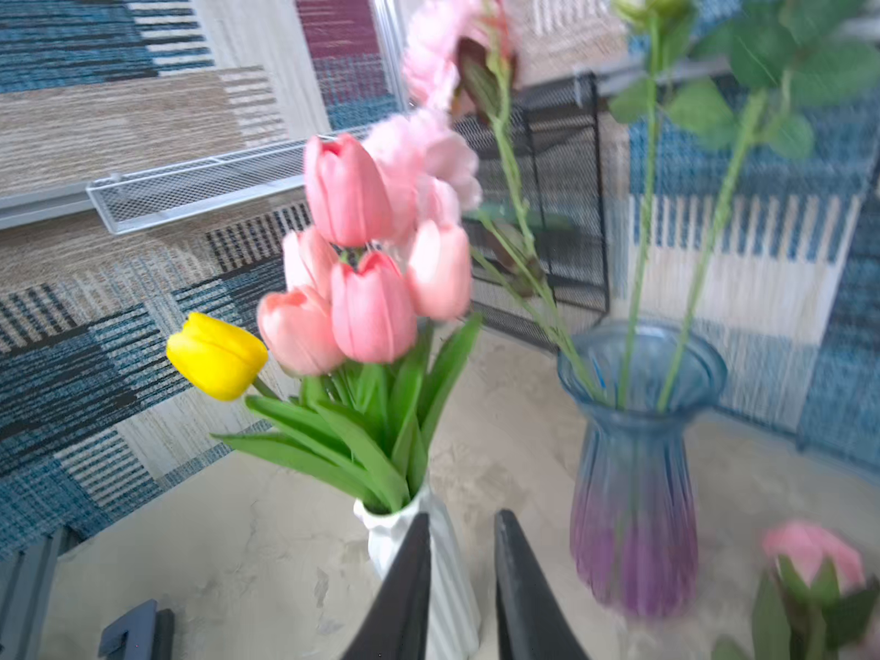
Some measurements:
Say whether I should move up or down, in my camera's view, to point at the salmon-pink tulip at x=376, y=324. up
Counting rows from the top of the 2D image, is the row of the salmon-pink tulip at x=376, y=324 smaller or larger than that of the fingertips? smaller
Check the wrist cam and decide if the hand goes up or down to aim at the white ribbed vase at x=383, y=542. down
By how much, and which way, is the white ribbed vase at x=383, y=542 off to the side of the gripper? left 5.4 cm
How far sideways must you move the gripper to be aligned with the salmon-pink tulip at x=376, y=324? left 3.8 cm
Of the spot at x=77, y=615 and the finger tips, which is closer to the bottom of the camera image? the spot at x=77, y=615
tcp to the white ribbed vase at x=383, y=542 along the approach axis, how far 9.7 cm
